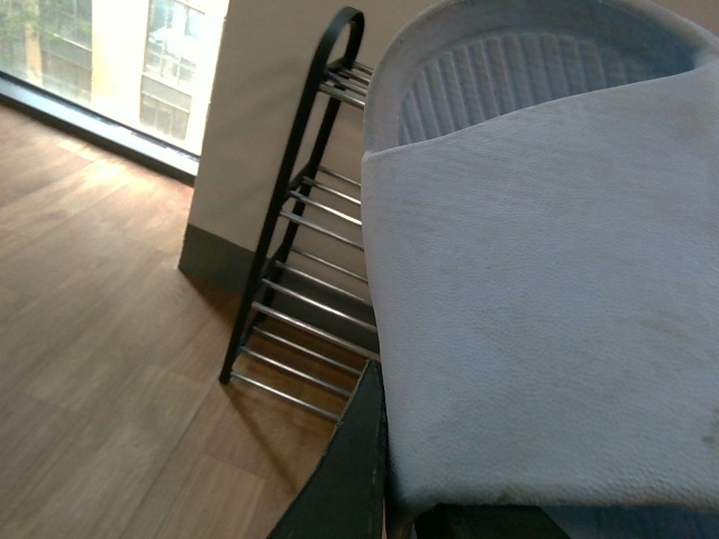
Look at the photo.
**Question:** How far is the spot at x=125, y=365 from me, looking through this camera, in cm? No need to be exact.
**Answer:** 70 cm

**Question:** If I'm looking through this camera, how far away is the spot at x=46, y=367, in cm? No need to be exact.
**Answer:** 65 cm

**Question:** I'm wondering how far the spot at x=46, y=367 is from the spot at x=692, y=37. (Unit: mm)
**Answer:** 788 mm

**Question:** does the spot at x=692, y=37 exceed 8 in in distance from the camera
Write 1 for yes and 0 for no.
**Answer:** 0

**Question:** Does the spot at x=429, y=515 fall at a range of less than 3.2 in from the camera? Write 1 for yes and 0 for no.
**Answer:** 1

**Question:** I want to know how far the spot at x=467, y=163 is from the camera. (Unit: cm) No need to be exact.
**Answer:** 9 cm

